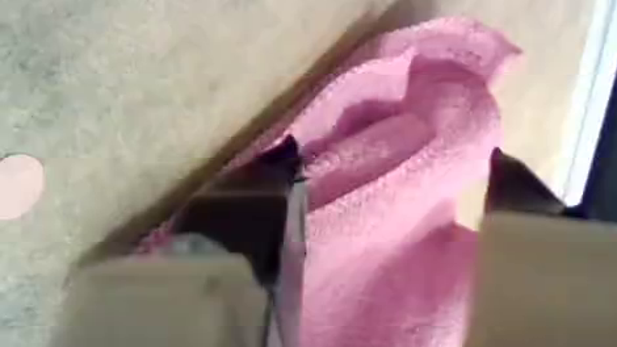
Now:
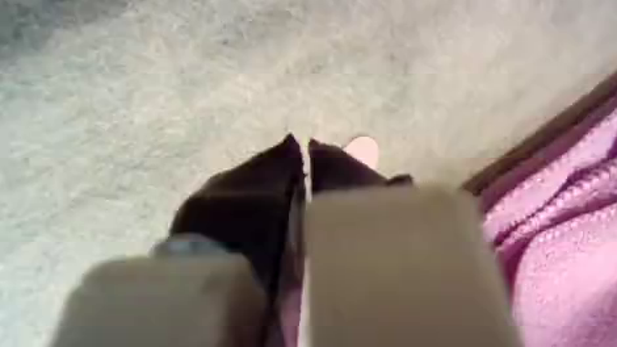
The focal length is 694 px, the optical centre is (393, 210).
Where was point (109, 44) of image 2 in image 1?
out of view
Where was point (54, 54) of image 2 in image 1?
out of view
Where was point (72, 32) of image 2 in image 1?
out of view
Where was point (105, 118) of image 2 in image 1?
out of view
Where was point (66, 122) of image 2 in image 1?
out of view
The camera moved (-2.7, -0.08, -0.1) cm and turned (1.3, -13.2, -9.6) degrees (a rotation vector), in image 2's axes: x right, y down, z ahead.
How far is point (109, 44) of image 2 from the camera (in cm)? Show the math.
Same point in image 1: out of view, so can't triangulate
Estimated depth ≈ 8.2 cm
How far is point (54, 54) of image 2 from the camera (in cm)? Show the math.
Same point in image 1: out of view, so can't triangulate
Estimated depth ≈ 7.8 cm
